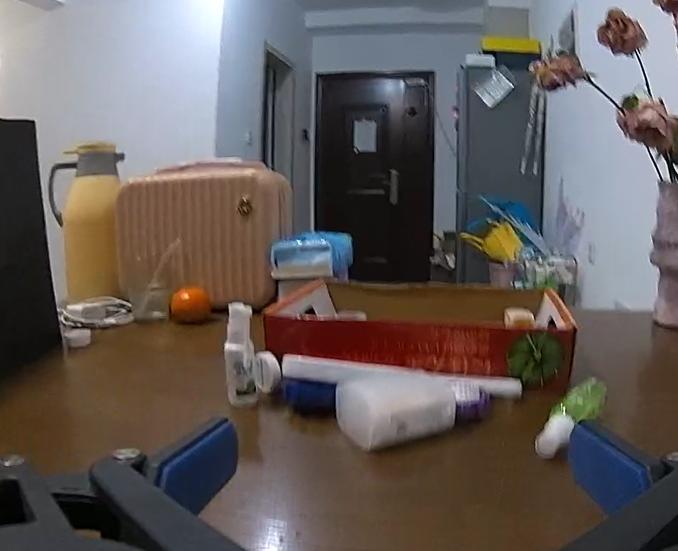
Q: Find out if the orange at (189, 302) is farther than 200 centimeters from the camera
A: no
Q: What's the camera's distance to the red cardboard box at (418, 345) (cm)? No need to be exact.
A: 52
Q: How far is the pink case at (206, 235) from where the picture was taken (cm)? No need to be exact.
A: 84
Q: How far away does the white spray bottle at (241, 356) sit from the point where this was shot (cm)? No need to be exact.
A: 47
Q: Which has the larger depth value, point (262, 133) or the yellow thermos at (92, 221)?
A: point (262, 133)
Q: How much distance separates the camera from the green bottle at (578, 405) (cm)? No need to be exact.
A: 39
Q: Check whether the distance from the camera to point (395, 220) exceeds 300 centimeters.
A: yes
